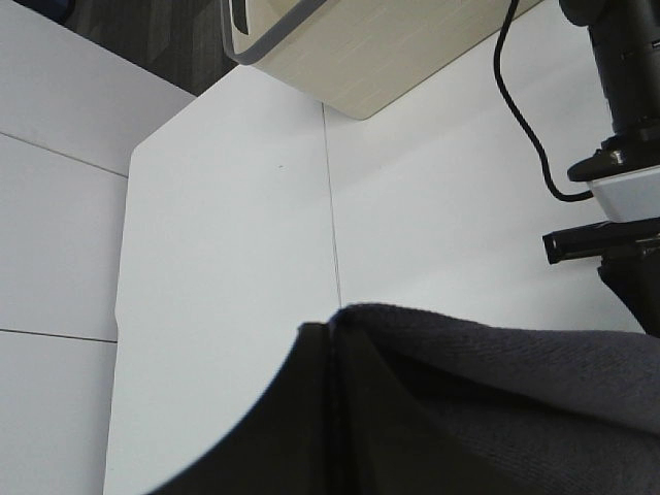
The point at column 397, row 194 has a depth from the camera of 63.4 cm.
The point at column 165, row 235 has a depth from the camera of 100.9 cm.
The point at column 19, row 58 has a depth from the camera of 119.7 cm.
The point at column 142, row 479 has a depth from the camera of 84.0 cm.
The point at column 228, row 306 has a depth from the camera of 80.7 cm.
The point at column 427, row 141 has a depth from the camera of 62.5 cm.
